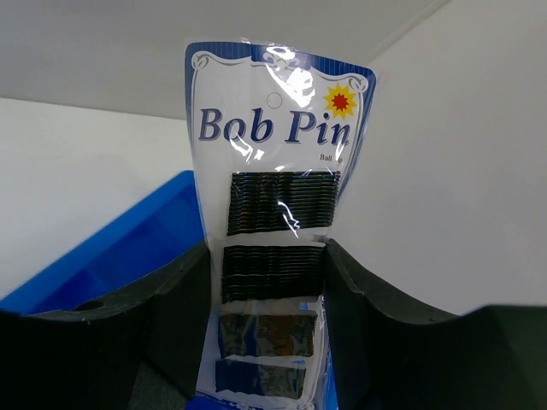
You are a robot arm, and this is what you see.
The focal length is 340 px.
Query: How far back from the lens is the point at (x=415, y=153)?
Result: around 349mm
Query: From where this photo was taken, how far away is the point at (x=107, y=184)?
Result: around 273mm
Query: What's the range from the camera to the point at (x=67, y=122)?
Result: around 267mm
